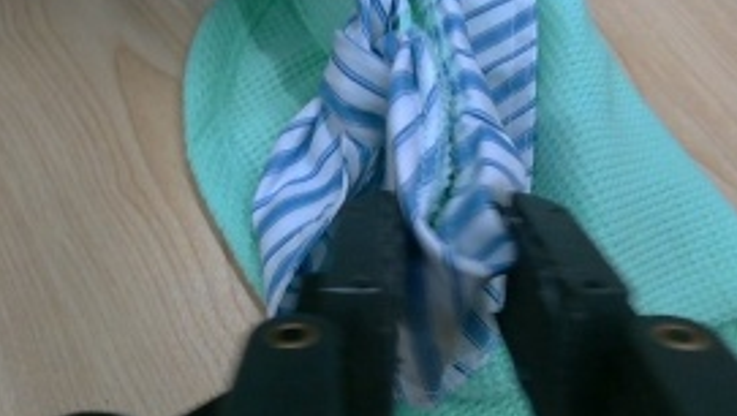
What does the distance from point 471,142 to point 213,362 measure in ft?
0.260

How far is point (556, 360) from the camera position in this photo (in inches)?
2.76

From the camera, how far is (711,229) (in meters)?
0.142

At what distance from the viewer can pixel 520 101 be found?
13.7cm

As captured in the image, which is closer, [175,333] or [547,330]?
[547,330]

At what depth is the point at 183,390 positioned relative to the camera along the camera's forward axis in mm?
134

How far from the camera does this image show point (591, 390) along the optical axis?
0.070 metres

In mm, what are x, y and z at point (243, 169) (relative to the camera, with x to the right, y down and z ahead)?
(-32, -10, 154)

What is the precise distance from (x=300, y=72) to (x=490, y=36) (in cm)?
5.3

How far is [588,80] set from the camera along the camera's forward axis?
14.5 cm

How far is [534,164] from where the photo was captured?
0.449 ft

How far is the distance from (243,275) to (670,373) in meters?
0.106

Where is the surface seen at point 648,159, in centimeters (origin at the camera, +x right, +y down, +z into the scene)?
(7.1, -1.2, 14.5)

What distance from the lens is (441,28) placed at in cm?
11.9

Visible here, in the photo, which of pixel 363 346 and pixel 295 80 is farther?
pixel 295 80

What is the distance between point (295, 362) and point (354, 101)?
62 millimetres

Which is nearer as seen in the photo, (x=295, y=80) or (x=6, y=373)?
(x=6, y=373)
